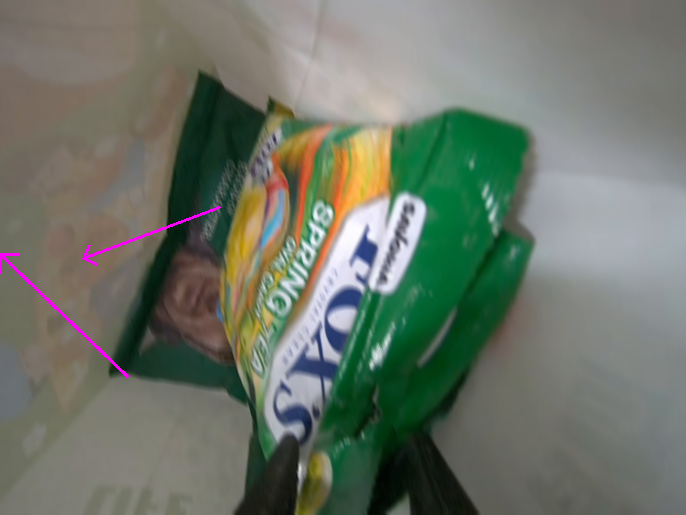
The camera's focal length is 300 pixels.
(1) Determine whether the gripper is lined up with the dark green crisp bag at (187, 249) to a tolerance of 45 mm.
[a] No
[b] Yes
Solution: a
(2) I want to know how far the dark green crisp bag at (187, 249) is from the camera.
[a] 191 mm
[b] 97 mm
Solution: a
